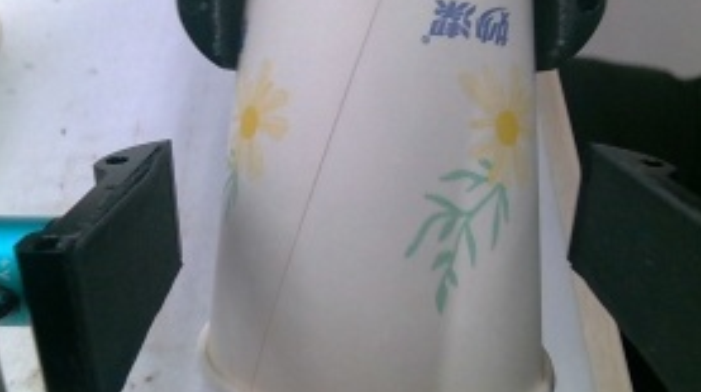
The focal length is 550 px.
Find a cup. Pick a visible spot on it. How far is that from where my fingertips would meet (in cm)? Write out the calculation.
Where the fingertips would meet: at (373, 205), depth ≈ 11.4 cm
Cup: at (373, 196), depth ≈ 7.7 cm
Ahead = object depth - fingertip depth = 7.7 - 11.4 = -3.7 cm
Right of the fingertips ≈ -0.3 cm
Down from the fingertips ≈ -0.4 cm
Straight-line distance = sqrt(ahead^2 + right^2 + down^2) = sqrt((-3.7)^2 + (-0.3)^2 + (-0.4)^2) = 3.7 cm
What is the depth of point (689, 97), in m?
0.334
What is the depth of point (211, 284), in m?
0.198
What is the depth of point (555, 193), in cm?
20.3
